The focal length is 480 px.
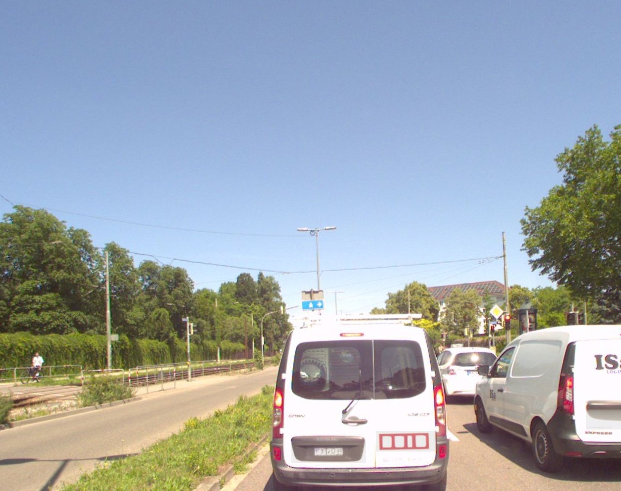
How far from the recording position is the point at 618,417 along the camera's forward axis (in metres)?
4.88

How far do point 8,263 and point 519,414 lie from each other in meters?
53.4

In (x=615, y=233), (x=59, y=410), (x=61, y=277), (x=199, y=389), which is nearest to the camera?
(x=59, y=410)

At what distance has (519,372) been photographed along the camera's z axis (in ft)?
20.8

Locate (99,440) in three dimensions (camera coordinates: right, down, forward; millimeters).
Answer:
(-3844, 3510, 8694)

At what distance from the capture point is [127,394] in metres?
16.4

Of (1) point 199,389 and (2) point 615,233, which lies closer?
(1) point 199,389

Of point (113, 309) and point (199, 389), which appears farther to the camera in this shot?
point (113, 309)

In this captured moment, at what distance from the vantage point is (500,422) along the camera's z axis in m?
6.84

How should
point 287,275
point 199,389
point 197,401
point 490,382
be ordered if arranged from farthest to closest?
point 287,275 → point 199,389 → point 197,401 → point 490,382

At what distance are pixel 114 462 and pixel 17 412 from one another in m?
8.19

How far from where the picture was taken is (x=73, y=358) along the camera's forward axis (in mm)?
38266

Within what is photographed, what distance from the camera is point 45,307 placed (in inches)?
1691

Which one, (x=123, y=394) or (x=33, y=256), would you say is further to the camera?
(x=33, y=256)

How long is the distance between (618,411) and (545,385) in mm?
813

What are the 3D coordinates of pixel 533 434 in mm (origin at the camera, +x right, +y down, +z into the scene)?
(2858, 2345, 5642)

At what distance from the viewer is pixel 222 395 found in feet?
55.9

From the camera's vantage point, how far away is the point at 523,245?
39864 mm

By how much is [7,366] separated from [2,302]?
771 inches

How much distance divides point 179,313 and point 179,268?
6.35 metres

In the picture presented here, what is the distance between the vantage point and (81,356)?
1541 inches

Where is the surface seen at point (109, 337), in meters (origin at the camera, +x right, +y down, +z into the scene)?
(-17.51, 8.15, 43.37)

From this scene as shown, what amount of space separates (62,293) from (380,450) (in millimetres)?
46713
